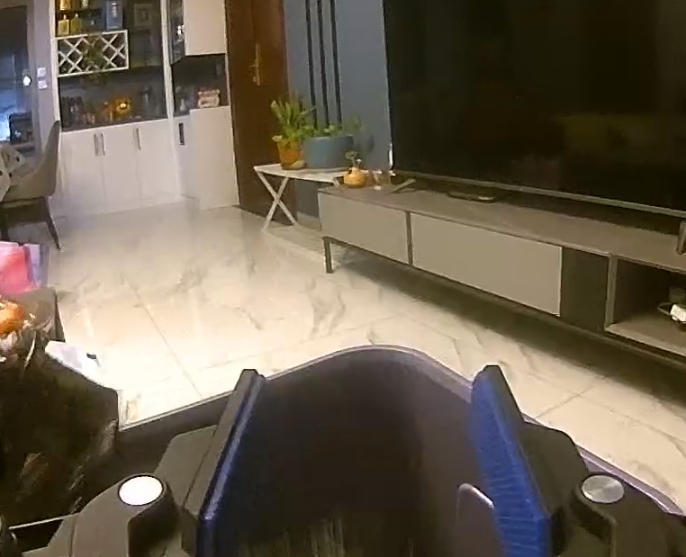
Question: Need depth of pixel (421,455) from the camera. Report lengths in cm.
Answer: about 30.9 cm

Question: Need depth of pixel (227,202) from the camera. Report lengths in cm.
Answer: about 459.8 cm

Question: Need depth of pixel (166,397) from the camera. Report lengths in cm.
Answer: about 153.0 cm

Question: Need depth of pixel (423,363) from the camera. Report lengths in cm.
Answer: about 30.4 cm

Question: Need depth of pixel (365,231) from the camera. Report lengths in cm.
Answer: about 215.7 cm

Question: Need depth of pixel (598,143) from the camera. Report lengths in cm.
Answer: about 142.2 cm

